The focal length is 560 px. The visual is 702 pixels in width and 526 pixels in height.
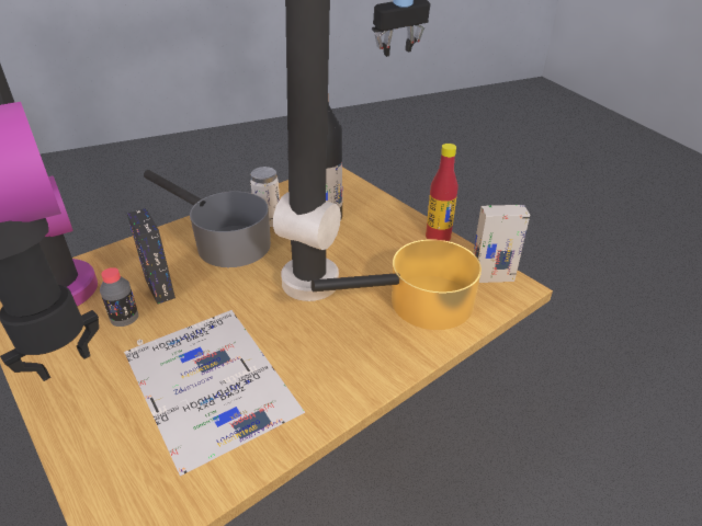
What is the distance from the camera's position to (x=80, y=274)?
113.9 cm

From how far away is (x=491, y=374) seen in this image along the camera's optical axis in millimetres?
1824

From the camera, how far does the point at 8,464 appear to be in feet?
5.096

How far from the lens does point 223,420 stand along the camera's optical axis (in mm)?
897

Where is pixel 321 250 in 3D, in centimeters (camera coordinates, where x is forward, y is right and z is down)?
(109.5, -5.7, -2.5)

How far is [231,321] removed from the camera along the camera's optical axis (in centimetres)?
108.1

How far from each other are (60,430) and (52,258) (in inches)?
13.57

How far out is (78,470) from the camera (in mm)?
825

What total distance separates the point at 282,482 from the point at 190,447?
0.501ft

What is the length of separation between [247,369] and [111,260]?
0.473 meters

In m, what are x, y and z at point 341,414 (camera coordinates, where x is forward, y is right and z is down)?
(0.907, -0.015, 0.247)

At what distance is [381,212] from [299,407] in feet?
2.062

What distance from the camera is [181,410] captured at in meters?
0.912

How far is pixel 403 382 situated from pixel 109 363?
0.522 meters

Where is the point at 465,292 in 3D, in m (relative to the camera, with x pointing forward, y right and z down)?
(1.022, 0.210, 0.053)

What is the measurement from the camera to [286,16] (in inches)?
34.20

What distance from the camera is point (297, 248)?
1.083m

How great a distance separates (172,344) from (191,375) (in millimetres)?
90
